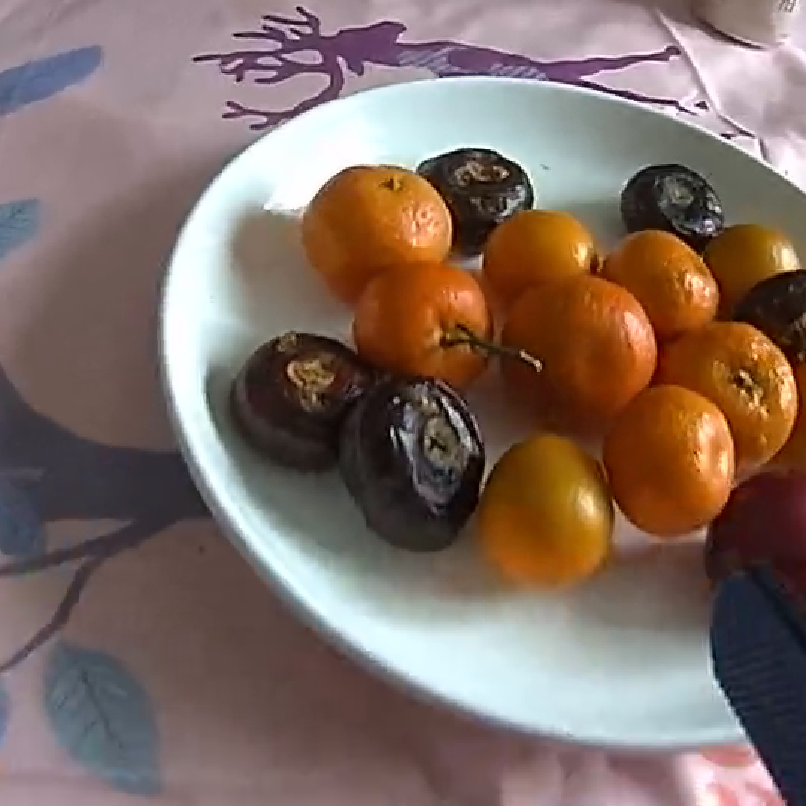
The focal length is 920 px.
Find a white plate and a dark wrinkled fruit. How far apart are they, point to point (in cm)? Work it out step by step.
White plate: at (603, 657), depth ≈ 21.8 cm
Dark wrinkled fruit: at (412, 442), depth ≈ 22.7 cm
Offset across the image ≈ 7.6 cm
Depth offset = 22.7 - 21.8 = 0.9 cm
Distance = sqrt(offset across the image^2 + depth offset^2) = sqrt(7.6^2 + 0.9^2) = 7.7 cm
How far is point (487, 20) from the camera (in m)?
0.45
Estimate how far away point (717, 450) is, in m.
0.22
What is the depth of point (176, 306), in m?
0.25
